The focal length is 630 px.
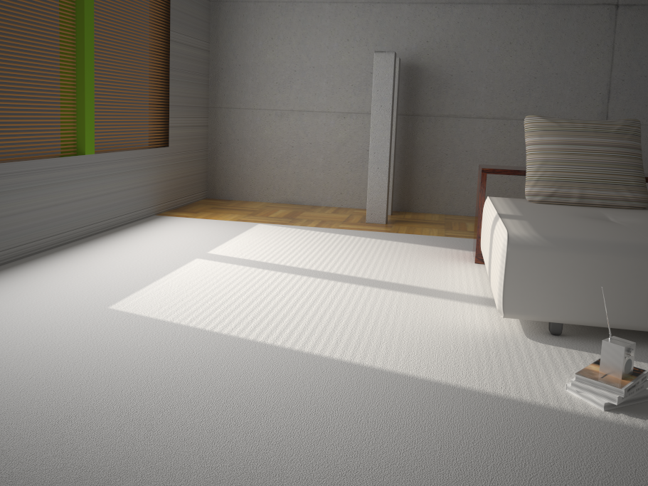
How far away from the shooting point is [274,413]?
228 cm

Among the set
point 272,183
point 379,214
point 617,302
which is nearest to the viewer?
point 617,302

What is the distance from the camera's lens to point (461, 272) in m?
4.44

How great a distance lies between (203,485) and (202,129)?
584 cm

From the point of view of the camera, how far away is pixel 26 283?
3.74 meters

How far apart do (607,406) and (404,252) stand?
8.83 ft

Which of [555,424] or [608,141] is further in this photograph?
[608,141]

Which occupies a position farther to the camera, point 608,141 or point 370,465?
point 608,141

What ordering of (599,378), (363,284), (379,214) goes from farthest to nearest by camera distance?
(379,214), (363,284), (599,378)

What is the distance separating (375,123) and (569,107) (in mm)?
2197

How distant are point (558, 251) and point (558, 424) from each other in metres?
1.01

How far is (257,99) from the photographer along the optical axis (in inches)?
284

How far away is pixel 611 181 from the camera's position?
4138 millimetres

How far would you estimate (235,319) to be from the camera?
10.7 ft

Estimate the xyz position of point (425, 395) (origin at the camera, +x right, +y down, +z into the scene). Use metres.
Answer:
(0.39, 0.58, 2.48)

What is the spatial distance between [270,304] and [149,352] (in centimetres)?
88

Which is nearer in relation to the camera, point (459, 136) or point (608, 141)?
point (608, 141)

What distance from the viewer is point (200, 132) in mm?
7176

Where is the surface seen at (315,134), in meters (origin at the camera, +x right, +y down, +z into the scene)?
(-0.10, -1.25, 7.17)

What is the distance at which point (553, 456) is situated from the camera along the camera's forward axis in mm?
2075

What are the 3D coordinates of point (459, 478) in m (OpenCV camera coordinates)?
(0.40, 0.70, 1.93)

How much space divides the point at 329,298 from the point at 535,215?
4.26ft

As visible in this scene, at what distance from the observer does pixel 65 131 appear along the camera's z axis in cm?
476
